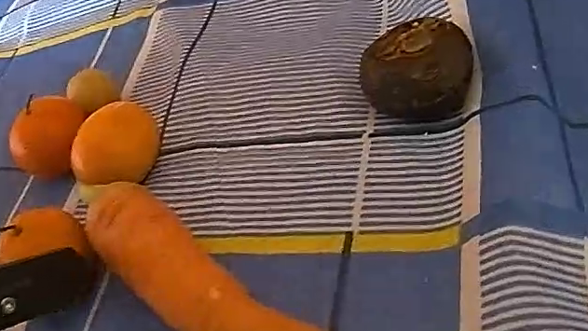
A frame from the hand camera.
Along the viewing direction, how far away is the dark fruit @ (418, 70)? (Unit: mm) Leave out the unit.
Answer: 196
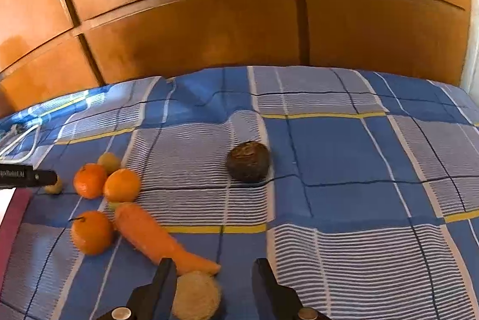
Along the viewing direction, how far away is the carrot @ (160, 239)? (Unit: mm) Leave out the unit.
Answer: 190
